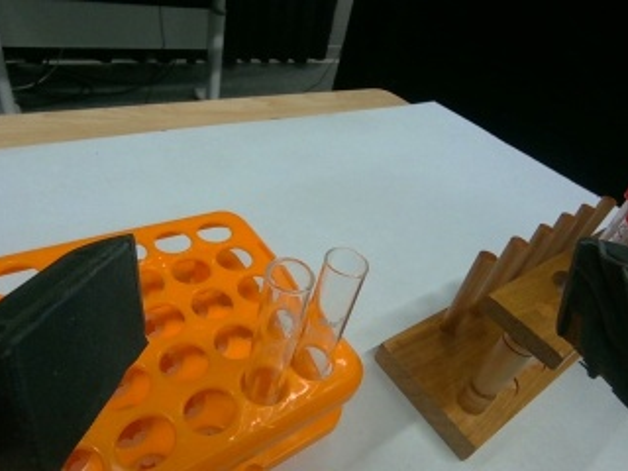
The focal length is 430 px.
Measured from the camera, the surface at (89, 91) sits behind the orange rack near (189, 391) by 1583 millimetres.
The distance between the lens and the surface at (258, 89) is 2167 millimetres.
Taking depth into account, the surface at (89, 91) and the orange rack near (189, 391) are 1924 millimetres apart.
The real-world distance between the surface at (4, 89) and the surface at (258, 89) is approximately 1106 millimetres.
